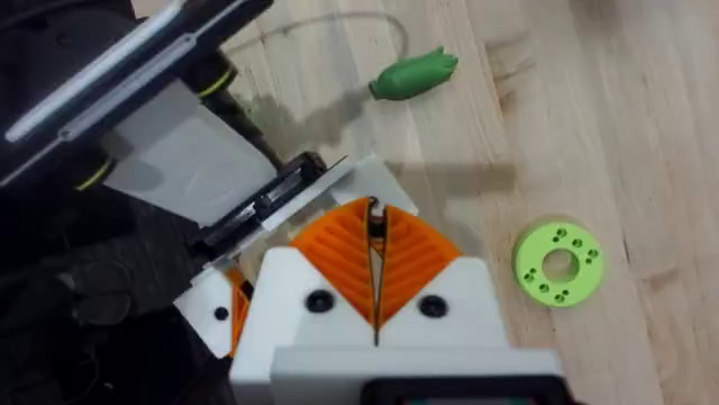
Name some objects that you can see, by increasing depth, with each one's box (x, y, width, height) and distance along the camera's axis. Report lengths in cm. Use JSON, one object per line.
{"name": "green toy", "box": [370, 46, 88, 54], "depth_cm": 40.7}
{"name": "lime green ring", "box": [513, 222, 91, 85], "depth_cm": 42.5}

